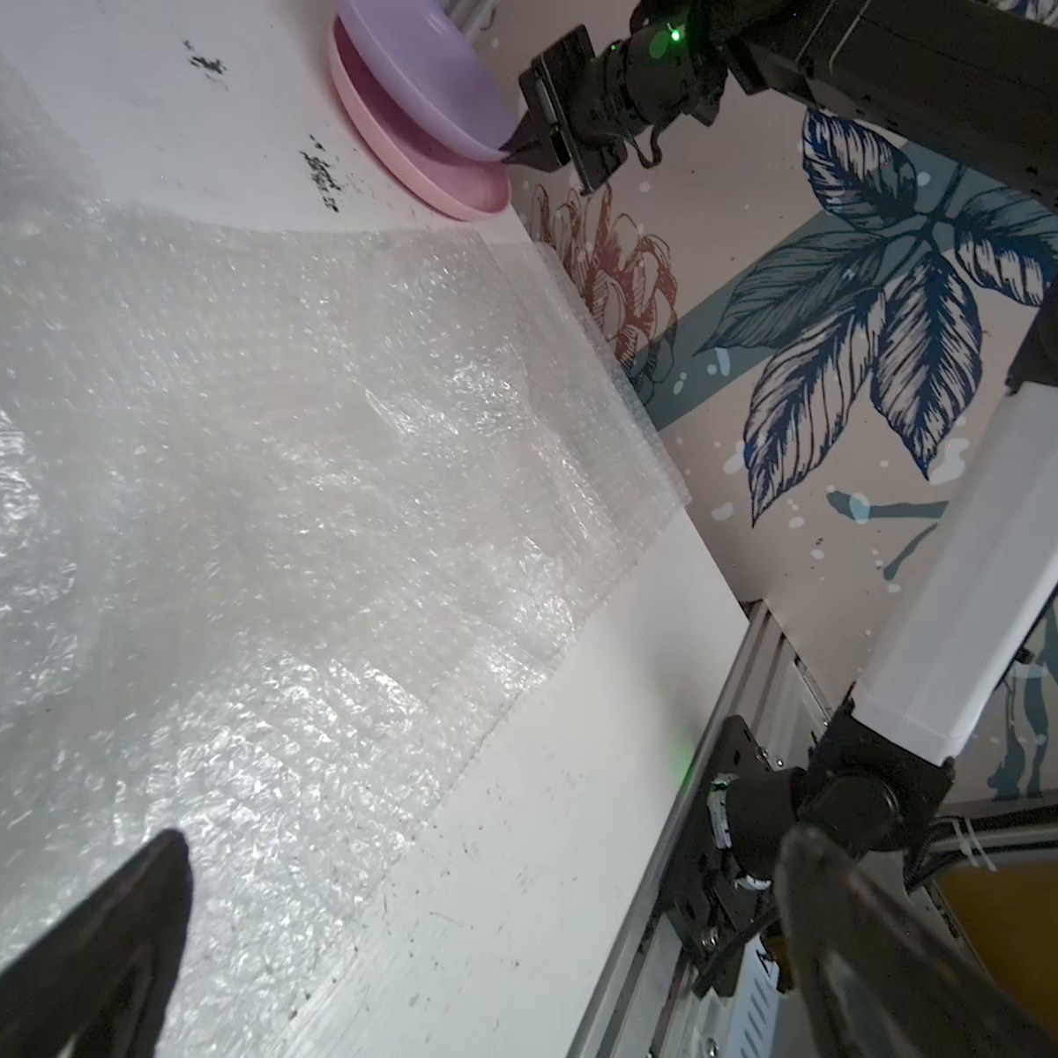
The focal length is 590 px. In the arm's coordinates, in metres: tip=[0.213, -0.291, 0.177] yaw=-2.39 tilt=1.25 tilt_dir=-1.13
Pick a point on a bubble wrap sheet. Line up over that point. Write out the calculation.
Bubble wrap sheet: at (136, 523)
Going straight down, the gripper lands at: (145, 930)
Offset right in the image ≈ -0.047 m
Offset up in the image ≈ 0.126 m
Image right, in the arm's axes = (cos(yaw), sin(yaw)) = (cos(-2.39), sin(-2.39)) = (-0.731, -0.683)
Image up, in the arm's axes = (-sin(yaw), cos(yaw)) = (0.683, -0.731)
Move = offset right × image right + offset up × image up = -0.047 × (-0.731, -0.683) + 0.126 × (0.683, -0.731) = (0.120, -0.060) m
New position = tip + move = (0.213, -0.291) + (0.120, -0.060) = (0.333, -0.351) m
Length of the move = √(0.120² + (-0.060)²) = 0.134 m
Lined up before the move (within 0.02 m)? 0.134 ≥ 0.02, so no
